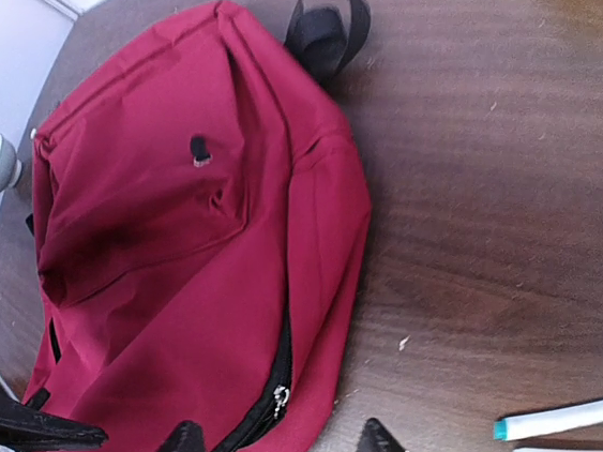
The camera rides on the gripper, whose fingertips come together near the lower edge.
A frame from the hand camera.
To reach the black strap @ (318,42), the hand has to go right.
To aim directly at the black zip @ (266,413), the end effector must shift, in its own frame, down.
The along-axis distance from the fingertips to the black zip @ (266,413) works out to 5.6 centimeters.
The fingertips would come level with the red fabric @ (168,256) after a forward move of 15.5 centimeters.
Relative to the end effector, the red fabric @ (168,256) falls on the left.
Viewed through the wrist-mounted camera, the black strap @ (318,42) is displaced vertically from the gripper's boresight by 12.3 centimeters up.
